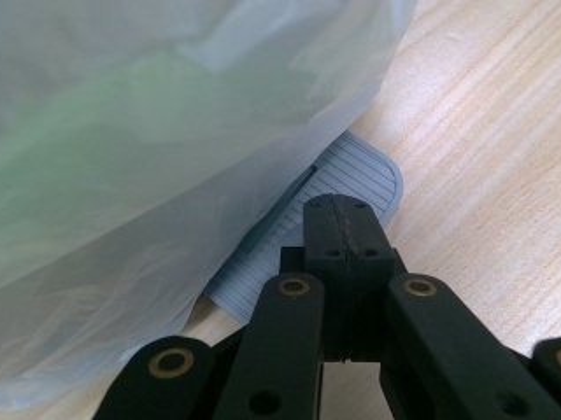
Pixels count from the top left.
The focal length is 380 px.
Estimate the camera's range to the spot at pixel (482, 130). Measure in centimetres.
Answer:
12.7 centimetres
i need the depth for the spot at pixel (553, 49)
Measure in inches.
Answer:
5.2 inches
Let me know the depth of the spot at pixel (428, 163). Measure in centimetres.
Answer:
12.8 centimetres
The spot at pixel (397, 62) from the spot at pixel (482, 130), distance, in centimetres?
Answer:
4.5 centimetres
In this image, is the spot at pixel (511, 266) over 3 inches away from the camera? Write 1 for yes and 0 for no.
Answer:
1
